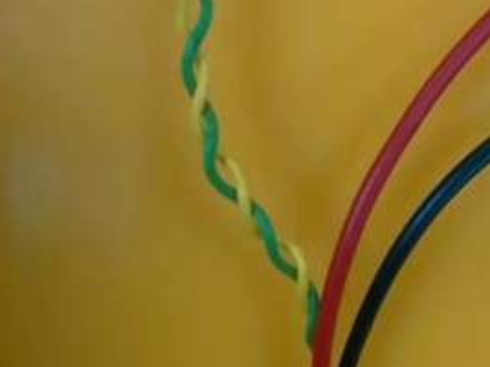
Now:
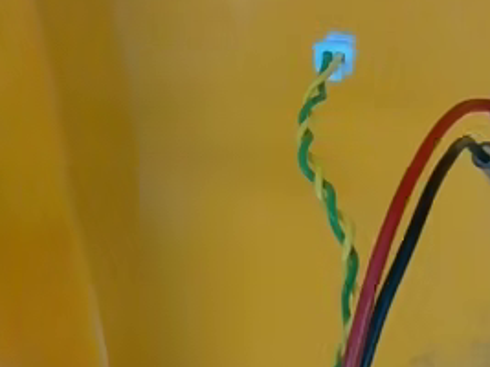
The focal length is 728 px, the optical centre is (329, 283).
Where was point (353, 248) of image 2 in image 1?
moved
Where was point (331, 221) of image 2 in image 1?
moved
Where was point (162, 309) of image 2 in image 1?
out of view
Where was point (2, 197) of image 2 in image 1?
out of view
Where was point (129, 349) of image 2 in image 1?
out of view
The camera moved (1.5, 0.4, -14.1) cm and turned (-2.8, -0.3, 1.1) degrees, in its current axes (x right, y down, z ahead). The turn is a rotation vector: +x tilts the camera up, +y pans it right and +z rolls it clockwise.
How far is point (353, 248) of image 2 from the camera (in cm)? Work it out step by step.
In image 1: it moved, so can't triangulate
Depth by eye ≈ 21.2 cm
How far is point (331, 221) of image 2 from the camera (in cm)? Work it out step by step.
In image 1: it moved, so can't triangulate
Depth by eye ≈ 21.0 cm
